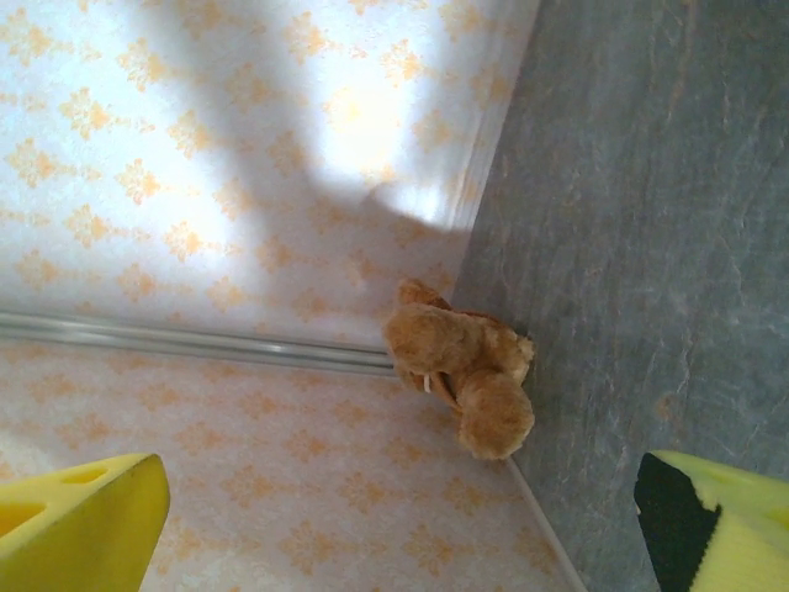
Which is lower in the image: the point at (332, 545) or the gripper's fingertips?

In the image, the point at (332, 545) appears lower than the gripper's fingertips.

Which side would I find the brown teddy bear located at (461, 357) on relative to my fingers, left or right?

right

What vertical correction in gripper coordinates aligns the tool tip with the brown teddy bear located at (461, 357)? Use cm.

Shift 17.8 centimetres down.

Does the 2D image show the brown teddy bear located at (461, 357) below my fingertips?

No.

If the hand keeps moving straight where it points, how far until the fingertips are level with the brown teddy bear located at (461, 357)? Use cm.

31.9 centimetres in the pointing direction.

